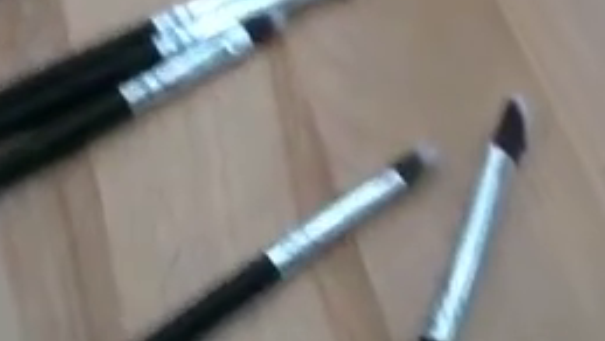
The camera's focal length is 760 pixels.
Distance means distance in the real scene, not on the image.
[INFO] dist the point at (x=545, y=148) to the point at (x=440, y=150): 2.0 cm
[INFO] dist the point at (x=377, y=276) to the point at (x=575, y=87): 5.8 cm
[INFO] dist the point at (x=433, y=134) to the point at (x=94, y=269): 7.3 cm
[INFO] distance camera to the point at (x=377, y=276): 14.2 cm
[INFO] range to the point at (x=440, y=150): 15.4 cm
